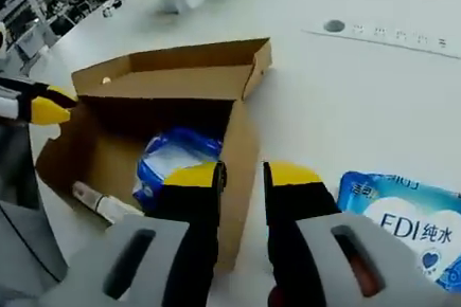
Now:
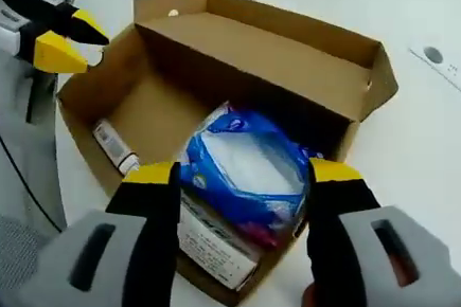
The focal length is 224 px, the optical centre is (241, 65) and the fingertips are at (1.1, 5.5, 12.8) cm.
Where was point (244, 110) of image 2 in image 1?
[169, 131]
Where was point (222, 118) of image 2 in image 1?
[155, 142]
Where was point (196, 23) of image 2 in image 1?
[124, 81]
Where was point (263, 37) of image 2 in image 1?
[176, 74]
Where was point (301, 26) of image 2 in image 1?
[202, 54]
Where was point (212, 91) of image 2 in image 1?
[145, 128]
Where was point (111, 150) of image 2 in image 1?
[88, 200]
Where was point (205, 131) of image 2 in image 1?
[144, 155]
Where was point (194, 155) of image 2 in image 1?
[141, 174]
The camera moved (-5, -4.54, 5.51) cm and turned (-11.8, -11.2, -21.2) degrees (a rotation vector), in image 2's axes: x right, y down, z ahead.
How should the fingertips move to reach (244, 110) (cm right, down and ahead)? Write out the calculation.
Same point in image 1: (169, 131)
Lens distortion: small
Without the rotation = (169, 131) rotated by (11.8, 11.2, 21.2) degrees = (206, 62)
Shift in y = 62 − 110 = -48 px
Pixels from centre = 62 − 65 = -3 px
Depth = (focal length × move down − pixels from centre × move ahead) / shift = (224 × (-4.54) − (-3) × 5.51) / (-48) = (-1016.96 − (-16.53)) / (-48) = -1000.43 / (-48) = 20.8 cm
Right of the camera = (x − centre x) × depth / focal length = (244 − 241) × 20.8 / 224 = 0.3 cm
Down from the camera = (y − centre y) × depth / focal length = (110 − 65) × 20.8 / 224 = 4.2 cm
From the fingertips = (right, down, depth) − fingertips = (0.3, 4.2, 20.8) − (1.1, 5.5, 12.8) = (-0.8, -1.3, 8.0) cm
Between the fingers? no
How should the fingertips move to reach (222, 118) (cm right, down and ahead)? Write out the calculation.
Same point in image 1: (155, 142)
Lens distortion: large, but it mostly cancels out here
Without the rotation = (155, 142) rotated by (11.8, 11.2, 21.2) degrees = (192, 66)
Shift in y = 66 − 118 = -52 px
Pixels from centre = 66 − 65 = 1 px
Depth = (focal length × move down − pixels from centre × move ahead) / shift = (224 × (-4.54) − 1 × 5.51) / (-52) = (-1016.96 − 5.51) / (-52) = -1022.47 / (-52) = 19.7 cm
Right of the camera ≈ -1.8 cm
Down from the camera ≈ 4.8 cm
From the fingertips = (right, down, depth) − fingertips = (-1.8, 4.8, 19.7) − (1.1, 5.5, 12.8) = (-2.9, -0.7, 6.9) cm
Between the fingers? no
